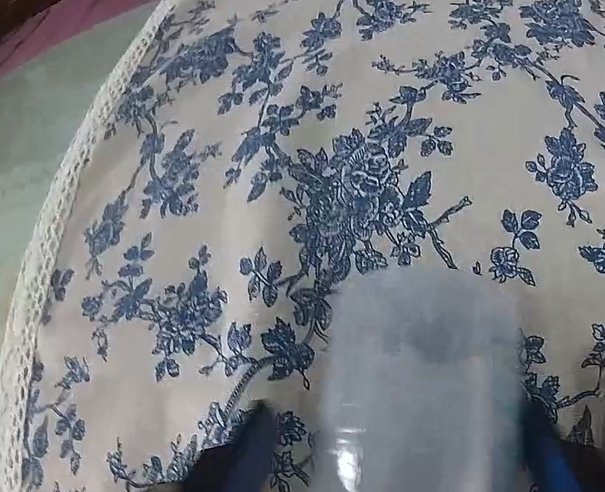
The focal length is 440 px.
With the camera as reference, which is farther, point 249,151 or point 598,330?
point 249,151

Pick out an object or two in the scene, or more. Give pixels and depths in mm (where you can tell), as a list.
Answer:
- frosted translucent plastic cup (414,452)
- blue-flowered tablecloth (472,107): 199 mm

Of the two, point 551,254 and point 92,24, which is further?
point 92,24

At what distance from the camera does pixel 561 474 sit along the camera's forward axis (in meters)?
0.073

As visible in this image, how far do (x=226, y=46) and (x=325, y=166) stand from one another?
0.476 feet

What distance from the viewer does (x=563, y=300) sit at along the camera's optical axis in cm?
14.0

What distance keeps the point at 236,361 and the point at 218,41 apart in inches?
9.07

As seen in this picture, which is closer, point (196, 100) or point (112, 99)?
point (196, 100)

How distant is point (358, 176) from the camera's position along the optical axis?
0.194m

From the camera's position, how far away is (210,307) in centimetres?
18.0

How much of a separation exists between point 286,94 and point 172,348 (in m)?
0.146

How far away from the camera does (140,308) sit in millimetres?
191

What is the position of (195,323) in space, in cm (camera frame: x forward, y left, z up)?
(17.8, 4.5, -3.1)

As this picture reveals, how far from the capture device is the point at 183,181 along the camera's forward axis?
223 mm

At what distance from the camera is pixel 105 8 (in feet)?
2.497

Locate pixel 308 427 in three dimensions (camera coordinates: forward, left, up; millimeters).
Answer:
(144, 0, -62)

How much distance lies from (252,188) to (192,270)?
0.047 metres

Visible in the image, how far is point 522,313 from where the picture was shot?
14.3 centimetres
